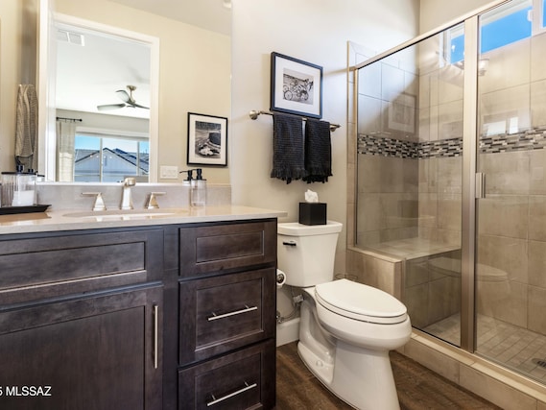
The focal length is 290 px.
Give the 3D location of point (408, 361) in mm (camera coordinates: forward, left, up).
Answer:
(1713, -795, -919)

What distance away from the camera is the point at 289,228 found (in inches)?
65.1

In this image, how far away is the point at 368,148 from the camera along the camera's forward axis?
2227mm

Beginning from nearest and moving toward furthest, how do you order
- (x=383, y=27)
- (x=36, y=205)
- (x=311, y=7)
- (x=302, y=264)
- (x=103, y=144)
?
(x=36, y=205) < (x=103, y=144) < (x=302, y=264) < (x=311, y=7) < (x=383, y=27)

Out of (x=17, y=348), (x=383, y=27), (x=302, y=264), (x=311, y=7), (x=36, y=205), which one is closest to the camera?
(x=17, y=348)

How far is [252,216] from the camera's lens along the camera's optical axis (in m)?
1.17

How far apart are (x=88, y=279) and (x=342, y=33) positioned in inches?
88.2

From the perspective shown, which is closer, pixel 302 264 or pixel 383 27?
pixel 302 264

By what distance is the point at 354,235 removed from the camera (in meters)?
2.20

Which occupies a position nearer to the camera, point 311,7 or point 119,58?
point 119,58

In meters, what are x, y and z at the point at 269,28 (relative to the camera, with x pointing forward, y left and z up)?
(1.81, 0.02, 1.10)

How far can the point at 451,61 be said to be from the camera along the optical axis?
1922 mm

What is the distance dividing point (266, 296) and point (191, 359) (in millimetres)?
359

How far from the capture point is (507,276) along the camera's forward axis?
6.15 feet

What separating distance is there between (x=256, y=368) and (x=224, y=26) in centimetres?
175

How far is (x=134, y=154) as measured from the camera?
1.46 m

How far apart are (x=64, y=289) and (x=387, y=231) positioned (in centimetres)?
202

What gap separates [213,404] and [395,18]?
118 inches

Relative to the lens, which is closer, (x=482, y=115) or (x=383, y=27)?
(x=482, y=115)

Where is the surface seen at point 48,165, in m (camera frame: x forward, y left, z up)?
(1.32, 1.01, 0.18)

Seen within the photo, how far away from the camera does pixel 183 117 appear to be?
1.57m

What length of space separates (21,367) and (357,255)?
72.8 inches

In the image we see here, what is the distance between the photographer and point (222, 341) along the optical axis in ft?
3.65
